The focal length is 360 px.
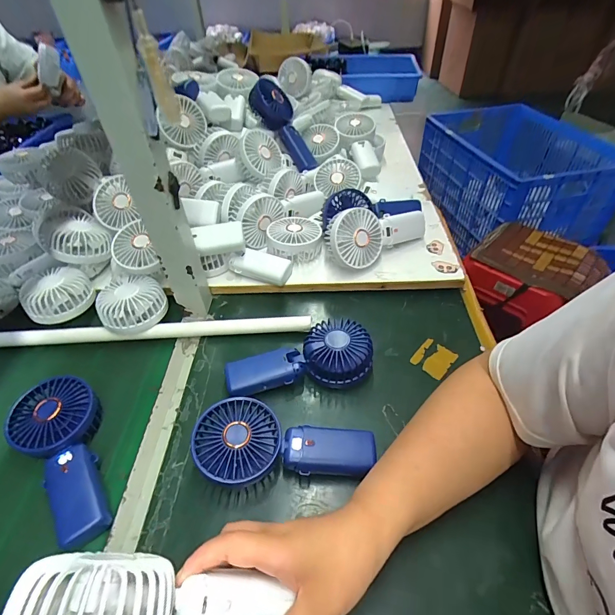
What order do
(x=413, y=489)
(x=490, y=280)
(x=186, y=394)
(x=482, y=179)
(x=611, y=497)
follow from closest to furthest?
1. (x=611, y=497)
2. (x=413, y=489)
3. (x=186, y=394)
4. (x=490, y=280)
5. (x=482, y=179)

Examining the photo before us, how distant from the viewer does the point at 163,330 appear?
1.630 ft

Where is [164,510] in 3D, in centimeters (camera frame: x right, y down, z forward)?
(-14.0, 19.9, 35.5)

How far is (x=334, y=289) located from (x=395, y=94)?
92.2cm

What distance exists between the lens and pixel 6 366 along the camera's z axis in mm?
493

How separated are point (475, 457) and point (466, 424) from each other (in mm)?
30

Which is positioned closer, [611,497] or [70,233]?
[611,497]

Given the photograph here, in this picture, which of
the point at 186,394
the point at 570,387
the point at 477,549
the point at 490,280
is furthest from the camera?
the point at 490,280

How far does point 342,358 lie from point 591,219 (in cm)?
137.3

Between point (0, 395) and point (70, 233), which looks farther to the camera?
point (70, 233)

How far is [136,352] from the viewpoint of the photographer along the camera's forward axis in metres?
0.51

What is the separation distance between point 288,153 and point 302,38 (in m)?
1.40

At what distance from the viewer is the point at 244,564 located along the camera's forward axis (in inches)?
9.81

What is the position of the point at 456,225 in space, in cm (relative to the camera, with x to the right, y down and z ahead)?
(62.3, -34.3, 151.8)

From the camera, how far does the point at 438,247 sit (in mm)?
598

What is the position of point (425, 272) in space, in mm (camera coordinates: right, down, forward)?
(181, -54, 556)

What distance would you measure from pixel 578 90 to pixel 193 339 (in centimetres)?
196.5

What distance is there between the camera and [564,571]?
279mm

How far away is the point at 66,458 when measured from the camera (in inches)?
14.80

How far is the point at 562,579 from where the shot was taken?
27.9cm

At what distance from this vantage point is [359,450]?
1.212 feet

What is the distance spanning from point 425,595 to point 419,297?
0.37 m

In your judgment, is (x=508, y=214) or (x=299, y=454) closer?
(x=299, y=454)
